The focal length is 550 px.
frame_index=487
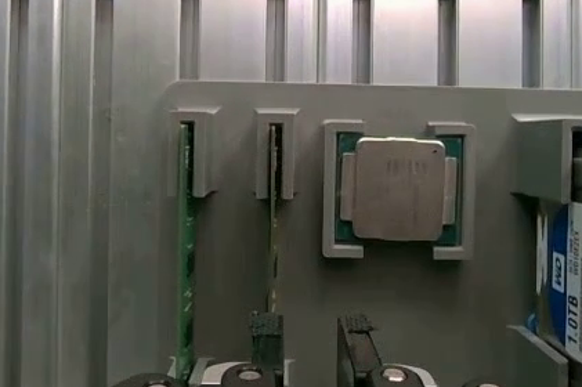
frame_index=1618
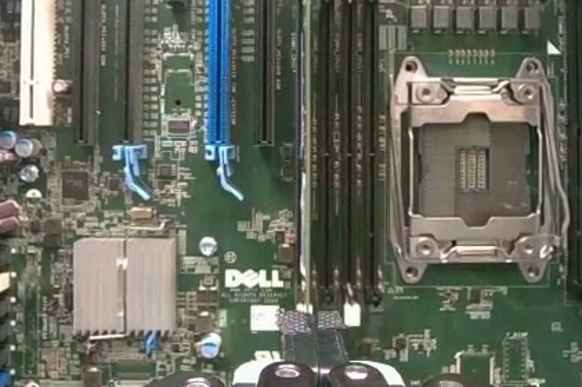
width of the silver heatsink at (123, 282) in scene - 44 mm
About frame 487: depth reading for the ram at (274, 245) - 225 mm
